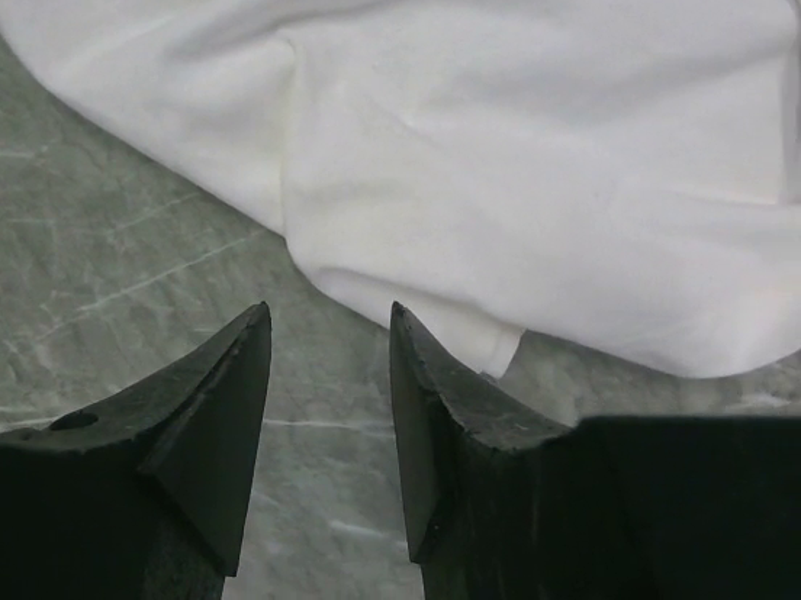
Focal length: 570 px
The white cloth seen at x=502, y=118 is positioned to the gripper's right.
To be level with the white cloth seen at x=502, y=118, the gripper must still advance 90 millimetres.
